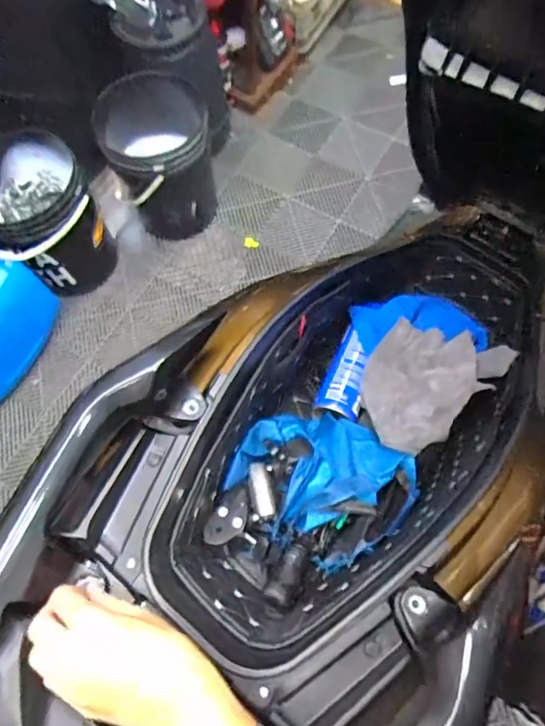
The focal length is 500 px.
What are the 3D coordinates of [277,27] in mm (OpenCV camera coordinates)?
(18, -1192, 1765)

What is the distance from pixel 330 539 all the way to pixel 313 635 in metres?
0.134

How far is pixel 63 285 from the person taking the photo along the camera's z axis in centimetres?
146.7

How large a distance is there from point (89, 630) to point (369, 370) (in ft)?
1.588

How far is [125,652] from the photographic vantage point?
0.369 m

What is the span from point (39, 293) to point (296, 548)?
3.782 feet

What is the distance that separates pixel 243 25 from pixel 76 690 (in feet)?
6.305

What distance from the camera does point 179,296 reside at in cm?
156.5

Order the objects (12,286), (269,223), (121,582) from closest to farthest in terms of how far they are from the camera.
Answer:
1. (121,582)
2. (12,286)
3. (269,223)

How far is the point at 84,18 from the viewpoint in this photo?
1.359 m

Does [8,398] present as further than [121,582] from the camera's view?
Yes

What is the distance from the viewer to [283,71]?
1860mm

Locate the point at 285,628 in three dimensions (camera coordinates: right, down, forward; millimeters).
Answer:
(12, 257, 480)

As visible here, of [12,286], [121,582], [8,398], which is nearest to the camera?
[121,582]

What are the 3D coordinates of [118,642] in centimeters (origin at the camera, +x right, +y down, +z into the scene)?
(-11.6, 21.0, 37.3)

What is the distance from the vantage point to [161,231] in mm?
1595

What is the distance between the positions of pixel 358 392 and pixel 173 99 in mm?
1169

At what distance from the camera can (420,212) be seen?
4.205 feet

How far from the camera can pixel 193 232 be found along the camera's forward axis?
5.330 ft

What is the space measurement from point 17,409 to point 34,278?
378 mm

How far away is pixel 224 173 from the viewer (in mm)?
1667

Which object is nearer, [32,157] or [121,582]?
[121,582]

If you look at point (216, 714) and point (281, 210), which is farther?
point (281, 210)
